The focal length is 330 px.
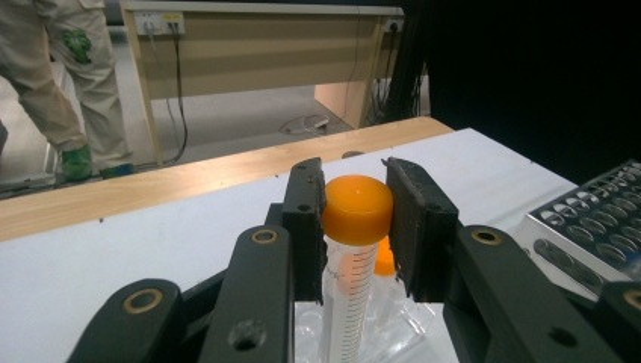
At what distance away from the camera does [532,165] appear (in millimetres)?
519

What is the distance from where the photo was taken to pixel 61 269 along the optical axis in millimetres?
285

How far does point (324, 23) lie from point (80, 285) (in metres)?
1.563

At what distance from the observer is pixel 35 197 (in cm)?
38.4

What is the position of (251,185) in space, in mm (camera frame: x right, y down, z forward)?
(-85, 5, 408)

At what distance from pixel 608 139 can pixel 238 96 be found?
209.7 centimetres

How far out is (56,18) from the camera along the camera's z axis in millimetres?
1009

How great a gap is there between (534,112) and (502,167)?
74.2 cm

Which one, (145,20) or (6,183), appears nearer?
(145,20)

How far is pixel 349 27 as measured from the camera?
5.384 ft

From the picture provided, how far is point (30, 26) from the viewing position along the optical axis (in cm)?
102.1

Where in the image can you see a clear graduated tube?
(356, 227)

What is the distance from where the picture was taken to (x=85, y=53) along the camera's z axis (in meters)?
1.085

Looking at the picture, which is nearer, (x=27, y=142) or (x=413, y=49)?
(x=413, y=49)

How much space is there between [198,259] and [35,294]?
4.96 inches

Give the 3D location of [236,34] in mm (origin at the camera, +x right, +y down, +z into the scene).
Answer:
(-360, -635, 1409)

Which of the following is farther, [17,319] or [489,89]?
[489,89]

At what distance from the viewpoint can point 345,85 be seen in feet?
6.719
